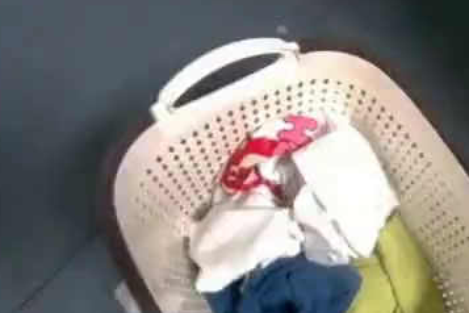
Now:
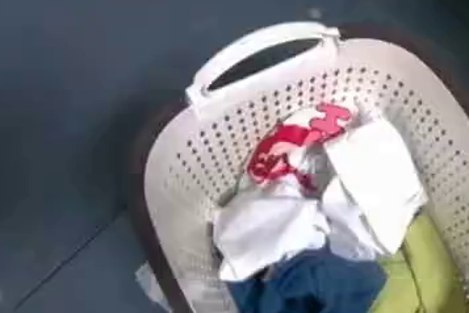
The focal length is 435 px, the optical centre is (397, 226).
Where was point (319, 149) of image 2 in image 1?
[288, 159]
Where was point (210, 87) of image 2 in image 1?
[176, 104]
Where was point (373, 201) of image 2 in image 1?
[344, 207]
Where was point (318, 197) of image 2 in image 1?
[290, 206]
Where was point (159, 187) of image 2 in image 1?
[131, 204]
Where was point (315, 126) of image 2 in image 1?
[284, 138]
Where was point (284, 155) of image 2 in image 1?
[255, 167]
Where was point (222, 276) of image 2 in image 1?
[200, 287]
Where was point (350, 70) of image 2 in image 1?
[313, 82]
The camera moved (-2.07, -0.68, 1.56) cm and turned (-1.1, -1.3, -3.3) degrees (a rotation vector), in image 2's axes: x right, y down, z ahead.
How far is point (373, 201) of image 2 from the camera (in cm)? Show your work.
In image 1: (344, 207)
Lens distortion: small
With the camera's turn undone = (344, 207) rotated by (1.1, 1.3, 3.3) degrees = (355, 196)
Parallax in x = 355 - 373 = -18 px
Pixels from centre = 355 - 397 = -42 px
Depth = (focal length · move right - pixels from centre · move ahead) / parallax = (435 · (-2.07) - (-42) · 1.56) / (-18) = (-900.45 - (-65.52)) / (-18) = -834.93 / (-18) = 46.4 cm
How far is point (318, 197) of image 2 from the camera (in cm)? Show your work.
In image 1: (290, 206)
Lens distortion: small
With the camera's turn undone = (290, 206) rotated by (1.1, 1.3, 3.3) degrees = (302, 192)
Parallax in x = 302 - 318 = -16 px
Pixels from centre = 302 - 397 = -95 px
Depth = (focal length · move right - pixels from centre · move ahead) / parallax = (435 · (-2.07) - (-95) · 1.56) / (-16) = (-900.45 - (-148.2)) / (-16) = -752.25 / (-16) = 47.0 cm
